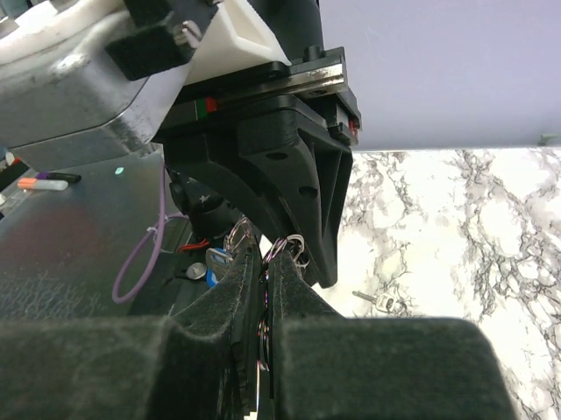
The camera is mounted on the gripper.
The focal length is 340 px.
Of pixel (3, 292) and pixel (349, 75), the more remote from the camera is pixel (349, 75).
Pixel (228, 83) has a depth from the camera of 11.8 centimeters.
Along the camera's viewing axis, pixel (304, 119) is 12.1 centimeters out.
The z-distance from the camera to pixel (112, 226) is 60.9 centimeters.
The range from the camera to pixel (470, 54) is 58.9 centimeters.
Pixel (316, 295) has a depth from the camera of 9.1 centimeters.
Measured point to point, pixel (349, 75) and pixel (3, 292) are 68.3 centimeters apart.
